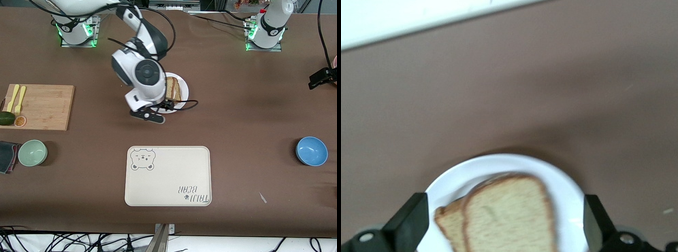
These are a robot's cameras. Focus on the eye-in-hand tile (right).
(1) How far past the fingertips, in the pointing direction, is the plate at pixel 568,189? No need to be exact. Tell me briefly.
Solution: 15 cm.
(2) Before grasping the plate at pixel 568,189, should you move the gripper right? Answer yes or no.
Solution: yes
